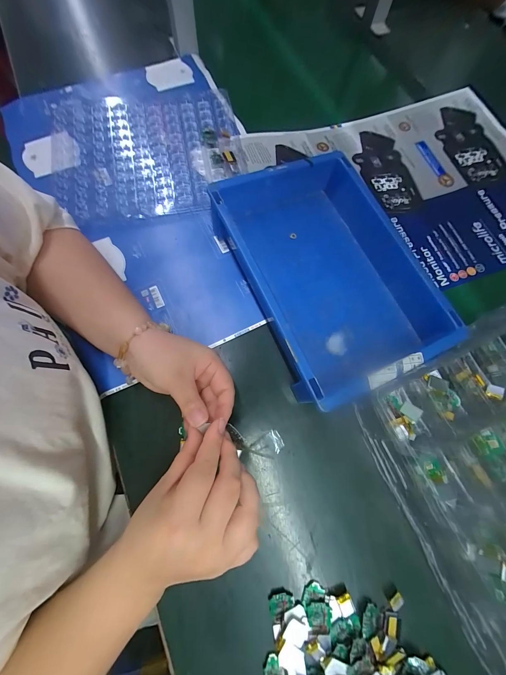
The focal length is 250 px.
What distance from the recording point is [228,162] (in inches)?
15.02

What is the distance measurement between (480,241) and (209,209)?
1.498 feet

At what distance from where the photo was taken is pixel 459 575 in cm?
23.6

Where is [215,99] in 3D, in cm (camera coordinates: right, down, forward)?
(-6.5, -41.3, 42.5)

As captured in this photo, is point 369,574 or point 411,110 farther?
point 411,110

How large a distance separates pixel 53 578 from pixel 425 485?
33.3 cm

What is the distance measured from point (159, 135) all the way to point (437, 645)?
2.456 ft

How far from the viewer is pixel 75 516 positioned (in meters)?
0.198

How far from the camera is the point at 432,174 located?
46.2 centimetres

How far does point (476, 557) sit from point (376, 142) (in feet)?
2.108

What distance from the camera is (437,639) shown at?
0.828ft

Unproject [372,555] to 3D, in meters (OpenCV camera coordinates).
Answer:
(0.130, 0.238, 0.267)

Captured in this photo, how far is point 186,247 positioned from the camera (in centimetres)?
36.1

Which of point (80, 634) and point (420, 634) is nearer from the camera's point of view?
point (80, 634)

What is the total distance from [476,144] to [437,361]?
1.657 ft

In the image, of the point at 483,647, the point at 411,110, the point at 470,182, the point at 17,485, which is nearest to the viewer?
the point at 17,485

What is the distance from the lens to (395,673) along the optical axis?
236mm

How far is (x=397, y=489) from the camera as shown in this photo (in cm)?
26.4

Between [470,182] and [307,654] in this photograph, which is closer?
[307,654]

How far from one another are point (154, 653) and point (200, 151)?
0.955m

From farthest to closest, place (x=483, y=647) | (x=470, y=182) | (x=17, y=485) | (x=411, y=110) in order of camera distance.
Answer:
(x=411, y=110) > (x=470, y=182) > (x=483, y=647) > (x=17, y=485)

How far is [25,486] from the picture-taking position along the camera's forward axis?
170 mm

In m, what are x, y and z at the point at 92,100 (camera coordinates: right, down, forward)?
(-0.279, -0.412, 0.426)
